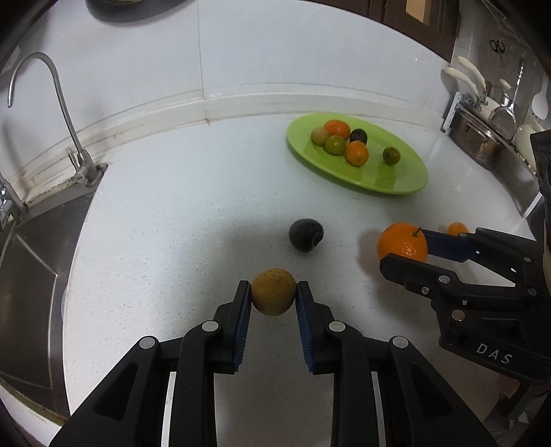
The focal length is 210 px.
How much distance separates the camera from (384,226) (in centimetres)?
19.7

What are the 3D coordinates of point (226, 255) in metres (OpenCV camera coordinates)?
(-0.038, 0.019, 0.170)

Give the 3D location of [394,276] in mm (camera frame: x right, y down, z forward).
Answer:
(76, 27, 116)

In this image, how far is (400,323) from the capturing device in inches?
5.36

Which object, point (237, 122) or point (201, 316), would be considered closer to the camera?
point (201, 316)

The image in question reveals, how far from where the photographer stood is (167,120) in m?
0.306

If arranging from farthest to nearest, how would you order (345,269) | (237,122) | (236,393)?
1. (237,122)
2. (345,269)
3. (236,393)

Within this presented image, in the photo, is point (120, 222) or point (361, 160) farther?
point (361, 160)

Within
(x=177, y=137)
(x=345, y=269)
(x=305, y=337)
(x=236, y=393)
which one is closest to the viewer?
(x=305, y=337)

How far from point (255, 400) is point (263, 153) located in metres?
0.266

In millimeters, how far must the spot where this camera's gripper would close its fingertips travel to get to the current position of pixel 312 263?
51

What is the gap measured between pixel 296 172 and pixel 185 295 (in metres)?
0.181

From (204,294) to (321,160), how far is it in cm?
19.4

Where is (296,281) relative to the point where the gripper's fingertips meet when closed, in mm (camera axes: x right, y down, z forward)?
(18, 2, 28)

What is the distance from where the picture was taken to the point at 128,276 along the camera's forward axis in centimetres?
15.0

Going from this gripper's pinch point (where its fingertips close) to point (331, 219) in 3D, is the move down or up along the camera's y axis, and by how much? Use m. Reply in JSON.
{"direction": "up", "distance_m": 0.048}

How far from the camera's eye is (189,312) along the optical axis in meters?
0.138

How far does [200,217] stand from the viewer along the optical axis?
0.194m

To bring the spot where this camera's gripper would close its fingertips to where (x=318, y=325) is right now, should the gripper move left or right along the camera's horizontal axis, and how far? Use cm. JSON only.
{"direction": "right", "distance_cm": 1.8}

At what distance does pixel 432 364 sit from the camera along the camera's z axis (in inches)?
4.32

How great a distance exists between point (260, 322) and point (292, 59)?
16.20 inches

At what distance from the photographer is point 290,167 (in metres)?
0.248

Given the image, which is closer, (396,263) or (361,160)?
(396,263)

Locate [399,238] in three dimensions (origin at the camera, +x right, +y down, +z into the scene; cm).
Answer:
(8.3, 0.4, 12.2)

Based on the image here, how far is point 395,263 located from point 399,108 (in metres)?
0.511

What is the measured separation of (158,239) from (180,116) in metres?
0.260

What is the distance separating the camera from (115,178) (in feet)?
0.765
